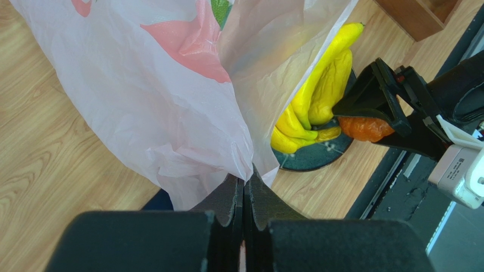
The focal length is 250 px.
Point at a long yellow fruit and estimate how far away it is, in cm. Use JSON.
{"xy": [328, 93], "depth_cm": 33.8}
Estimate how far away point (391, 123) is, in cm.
22.7
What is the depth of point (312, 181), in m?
0.380
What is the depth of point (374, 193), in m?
0.415
